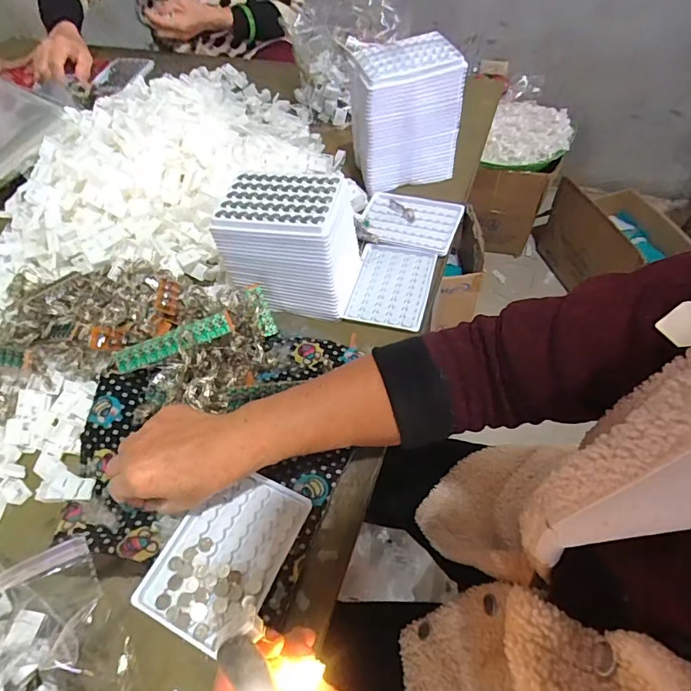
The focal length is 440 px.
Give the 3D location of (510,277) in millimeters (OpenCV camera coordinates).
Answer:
(536, -223, 1447)

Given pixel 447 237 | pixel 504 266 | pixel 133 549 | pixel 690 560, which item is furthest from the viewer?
pixel 504 266

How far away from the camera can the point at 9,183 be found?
72.3 cm

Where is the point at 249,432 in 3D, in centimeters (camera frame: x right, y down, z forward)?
(-7.4, 6.7, 34.3)

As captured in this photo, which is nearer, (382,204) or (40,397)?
(40,397)

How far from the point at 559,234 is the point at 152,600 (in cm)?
136.5

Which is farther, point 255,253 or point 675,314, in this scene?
point 255,253

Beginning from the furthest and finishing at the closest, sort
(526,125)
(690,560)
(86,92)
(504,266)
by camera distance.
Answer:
(504,266) > (526,125) > (86,92) > (690,560)

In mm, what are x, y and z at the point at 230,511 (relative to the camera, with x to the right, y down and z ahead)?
(-100, 145, 387)

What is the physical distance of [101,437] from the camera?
425 millimetres

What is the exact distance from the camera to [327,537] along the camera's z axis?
0.380 m

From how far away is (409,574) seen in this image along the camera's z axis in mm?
835

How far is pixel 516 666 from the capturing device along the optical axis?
0.253 meters

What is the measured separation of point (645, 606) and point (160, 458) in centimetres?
31.6

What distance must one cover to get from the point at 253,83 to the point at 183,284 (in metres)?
0.525

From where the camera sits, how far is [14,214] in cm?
62.8

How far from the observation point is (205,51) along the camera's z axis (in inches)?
42.73

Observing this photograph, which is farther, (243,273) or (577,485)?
(243,273)

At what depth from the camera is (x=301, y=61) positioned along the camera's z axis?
0.759 m

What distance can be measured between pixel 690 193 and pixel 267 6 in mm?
1439

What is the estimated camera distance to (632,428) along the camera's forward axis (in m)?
0.218

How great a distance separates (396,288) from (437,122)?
0.232m
